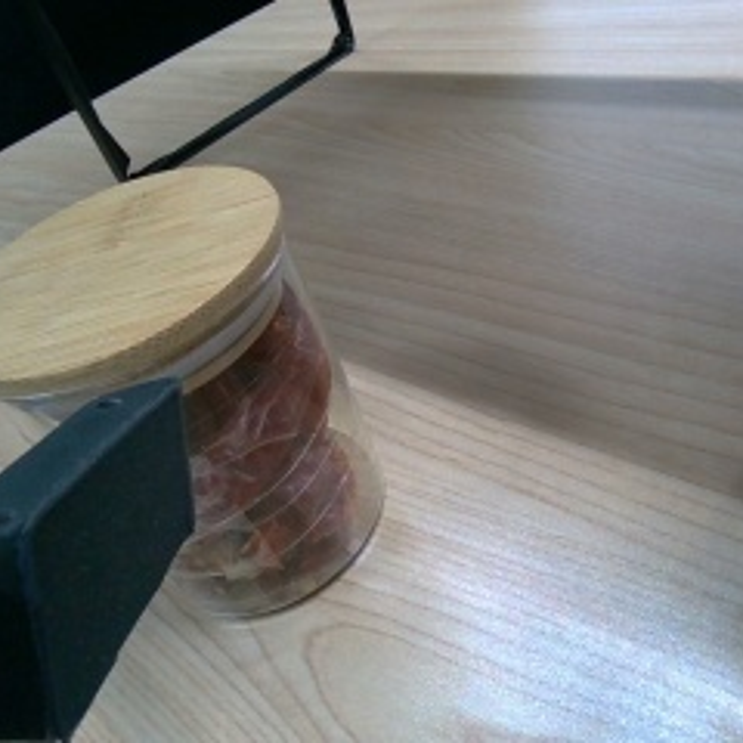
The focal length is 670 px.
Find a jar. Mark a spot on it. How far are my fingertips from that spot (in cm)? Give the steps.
Where the fingertips would meet: at (472, 422), depth: about 11.2 cm
Jar: at (143, 286), depth: about 11.8 cm
Ahead = object depth - fingertip depth = 11.8 - 11.2 = 0.6 cm
Right of the fingertips: about -5.7 cm
Down from the fingertips: about -2.3 cm
Straight-line distance = sqrt(ahead^2 + right^2 + down^2) = sqrt(0.6^2 + (-5.7)^2 + (-2.3)^2) = 6.2 cm
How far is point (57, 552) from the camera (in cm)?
6.3
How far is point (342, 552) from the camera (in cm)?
16.2
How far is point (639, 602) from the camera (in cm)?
14.3
